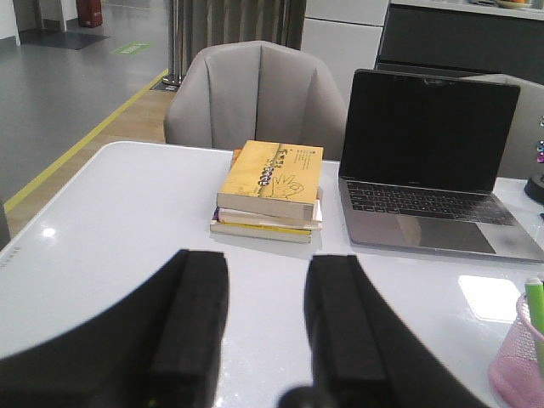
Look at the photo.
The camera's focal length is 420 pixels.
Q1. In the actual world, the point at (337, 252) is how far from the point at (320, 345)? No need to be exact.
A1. Between the point at (337, 252) and the point at (320, 345), the distance is 55 cm.

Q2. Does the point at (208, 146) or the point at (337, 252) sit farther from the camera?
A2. Of the point at (208, 146) and the point at (337, 252), the one farther from the camera is the point at (208, 146).

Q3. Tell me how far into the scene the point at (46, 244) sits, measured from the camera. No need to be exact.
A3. Relative to the camera, the point at (46, 244) sits at a depth of 57 cm.

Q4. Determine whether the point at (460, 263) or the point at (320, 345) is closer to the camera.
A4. Depth-wise, of the point at (460, 263) and the point at (320, 345), the nearer is the point at (320, 345).

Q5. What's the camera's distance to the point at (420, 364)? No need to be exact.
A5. The point at (420, 364) is at a depth of 7 cm.

